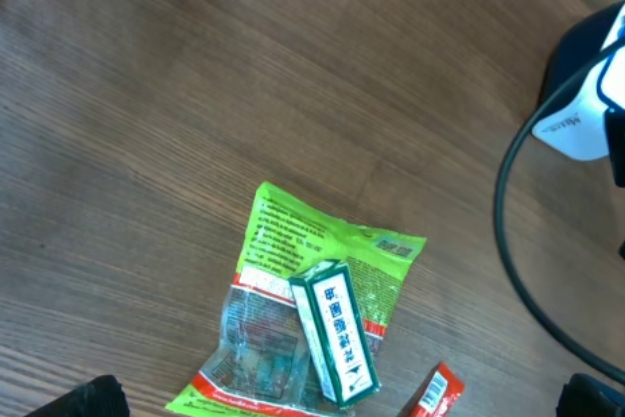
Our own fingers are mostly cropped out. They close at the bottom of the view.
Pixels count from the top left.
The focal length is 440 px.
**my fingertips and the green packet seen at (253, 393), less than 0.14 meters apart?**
No

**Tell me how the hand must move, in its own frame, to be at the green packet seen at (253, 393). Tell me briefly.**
Shift 0.059 meters left, 0.138 meters down and 0.140 meters forward.

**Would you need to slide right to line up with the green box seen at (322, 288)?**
No

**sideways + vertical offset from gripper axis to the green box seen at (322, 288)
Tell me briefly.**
Move 0.015 meters left and 0.078 meters down.

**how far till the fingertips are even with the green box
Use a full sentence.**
The approach-axis offset between the TCP and the green box is 0.172 meters.

